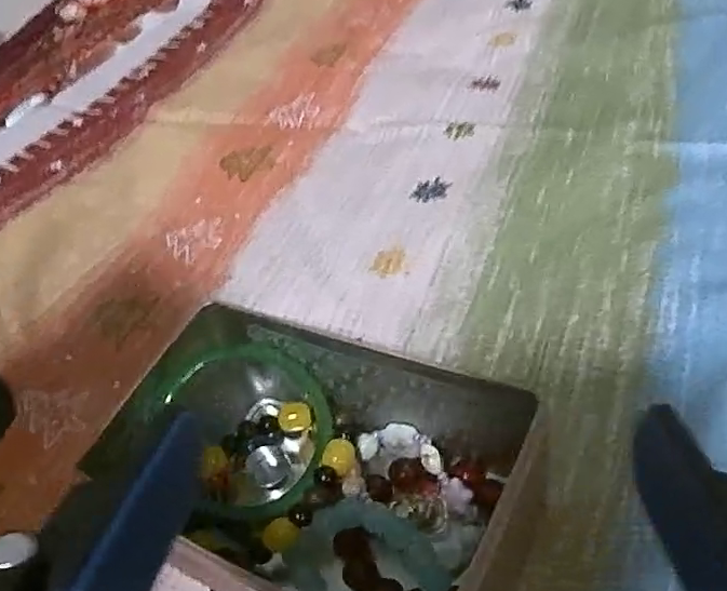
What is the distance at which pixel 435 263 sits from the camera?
33.7cm

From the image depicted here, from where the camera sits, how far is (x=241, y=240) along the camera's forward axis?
384mm

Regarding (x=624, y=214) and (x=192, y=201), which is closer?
(x=624, y=214)

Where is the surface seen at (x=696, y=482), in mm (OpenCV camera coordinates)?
(48, 29, 87)

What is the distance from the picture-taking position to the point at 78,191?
47.1cm

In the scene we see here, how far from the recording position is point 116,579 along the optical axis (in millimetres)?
80

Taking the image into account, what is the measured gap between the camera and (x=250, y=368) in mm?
278

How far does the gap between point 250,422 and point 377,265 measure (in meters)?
0.11

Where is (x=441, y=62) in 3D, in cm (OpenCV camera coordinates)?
(5.6, -17.1, 46.3)

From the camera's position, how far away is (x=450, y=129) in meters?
0.41

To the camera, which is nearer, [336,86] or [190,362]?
[190,362]

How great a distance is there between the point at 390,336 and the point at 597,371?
0.10 meters

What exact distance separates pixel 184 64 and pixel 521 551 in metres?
0.52

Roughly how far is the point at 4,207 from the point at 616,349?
45.9 cm

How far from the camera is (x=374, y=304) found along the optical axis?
330 mm

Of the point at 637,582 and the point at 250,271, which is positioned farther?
the point at 250,271

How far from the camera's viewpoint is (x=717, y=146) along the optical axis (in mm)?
337
